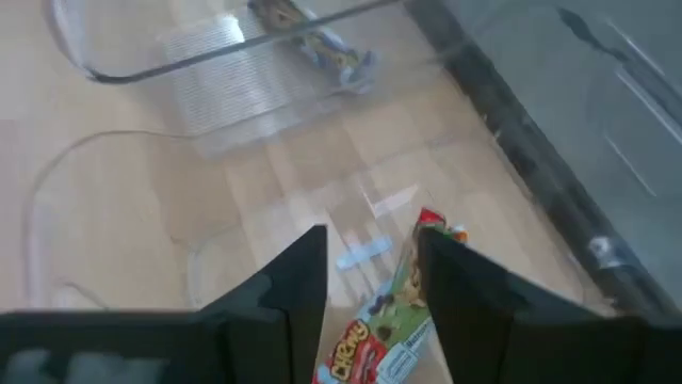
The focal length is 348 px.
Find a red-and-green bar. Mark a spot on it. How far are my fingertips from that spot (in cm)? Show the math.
Where the fingertips would meet: at (374, 250), depth ≈ 10.9 cm
Red-and-green bar: at (389, 327), depth ≈ 18.5 cm
Forward = object depth − fingertip depth = 18.5 − 10.9 = 7.6 cm
Right of the fingertips ≈ 1.6 cm
Down from the fingertips ≈ 5.4 cm
Distance = √(forward² + right² + down²) = √(7.6² + 1.6² + 5.4²) = 9.5 cm
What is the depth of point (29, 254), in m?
0.22
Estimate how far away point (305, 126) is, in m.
0.26
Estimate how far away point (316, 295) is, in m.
0.09
